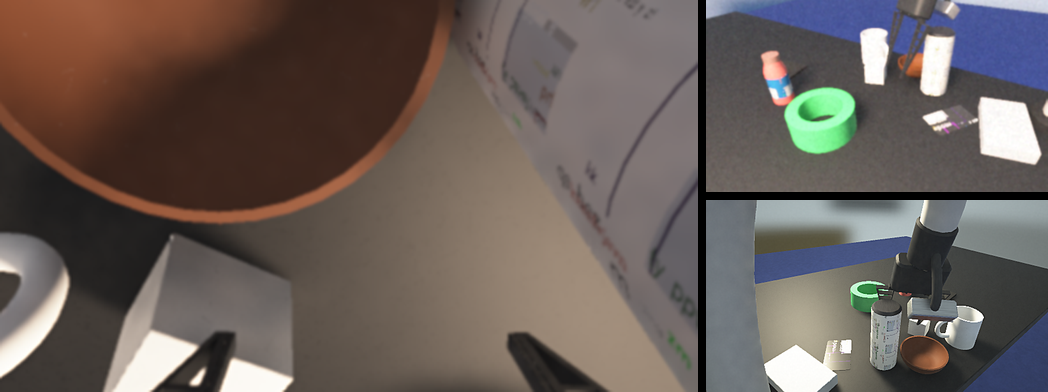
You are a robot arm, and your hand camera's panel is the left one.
Is my hand nearer to the block seen at 187,319 or to the bowl?
block

